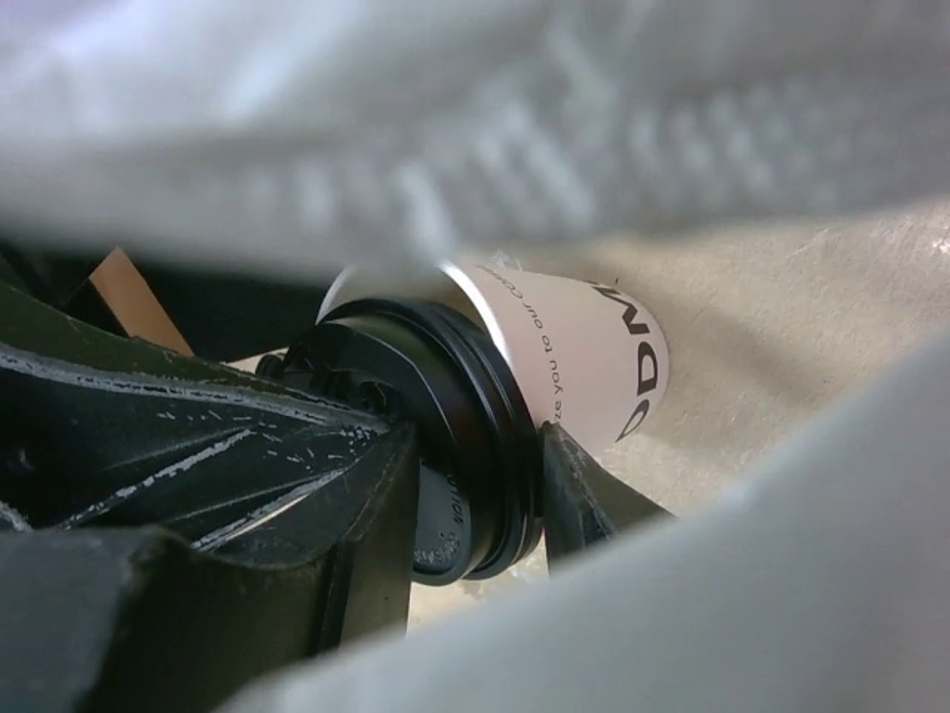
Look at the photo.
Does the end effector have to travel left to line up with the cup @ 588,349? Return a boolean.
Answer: false
